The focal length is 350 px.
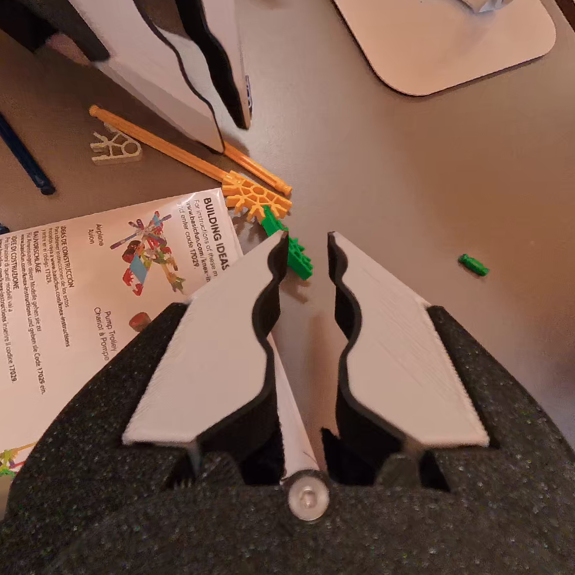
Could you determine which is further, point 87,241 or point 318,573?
point 87,241

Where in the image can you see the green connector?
(297,254)

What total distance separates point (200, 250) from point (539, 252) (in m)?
0.208

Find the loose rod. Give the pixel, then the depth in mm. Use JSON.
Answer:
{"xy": [261, 172], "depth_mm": 193}

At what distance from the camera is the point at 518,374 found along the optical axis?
19.7 cm

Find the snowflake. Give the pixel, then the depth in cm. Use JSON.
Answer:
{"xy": [256, 198], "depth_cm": 18.6}

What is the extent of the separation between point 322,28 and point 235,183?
0.432ft

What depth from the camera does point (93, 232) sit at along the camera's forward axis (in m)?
0.169

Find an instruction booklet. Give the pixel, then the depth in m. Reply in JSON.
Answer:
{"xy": [29, 306], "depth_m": 0.156}

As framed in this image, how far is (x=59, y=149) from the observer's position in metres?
0.186

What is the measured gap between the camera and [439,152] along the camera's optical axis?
218 millimetres

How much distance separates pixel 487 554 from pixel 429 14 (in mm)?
308

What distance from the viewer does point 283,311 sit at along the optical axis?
18.6cm

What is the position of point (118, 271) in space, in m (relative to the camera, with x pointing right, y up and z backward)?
(-0.076, 0.008, -0.166)

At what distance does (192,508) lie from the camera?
5.3 centimetres

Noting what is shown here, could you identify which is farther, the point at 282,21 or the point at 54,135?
the point at 282,21

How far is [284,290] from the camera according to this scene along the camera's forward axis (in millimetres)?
188

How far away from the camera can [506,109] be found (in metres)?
0.233

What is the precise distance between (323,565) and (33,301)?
0.160 meters

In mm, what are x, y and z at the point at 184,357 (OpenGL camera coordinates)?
(-23, -15, -81)

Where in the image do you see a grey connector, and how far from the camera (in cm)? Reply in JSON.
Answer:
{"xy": [115, 148], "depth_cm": 18.8}

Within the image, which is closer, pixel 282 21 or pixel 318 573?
pixel 318 573
